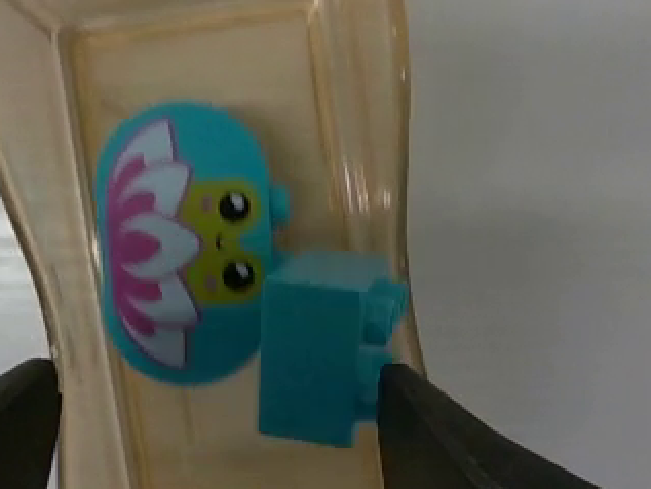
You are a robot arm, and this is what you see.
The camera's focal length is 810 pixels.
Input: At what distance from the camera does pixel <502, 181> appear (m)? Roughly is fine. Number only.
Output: 0.22
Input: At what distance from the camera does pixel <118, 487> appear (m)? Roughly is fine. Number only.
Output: 0.21
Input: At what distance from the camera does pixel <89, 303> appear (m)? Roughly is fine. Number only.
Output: 0.21
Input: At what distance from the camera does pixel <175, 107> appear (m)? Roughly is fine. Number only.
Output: 0.18
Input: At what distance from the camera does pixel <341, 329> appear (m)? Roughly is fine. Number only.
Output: 0.15
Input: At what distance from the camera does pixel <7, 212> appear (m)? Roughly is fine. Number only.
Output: 0.21
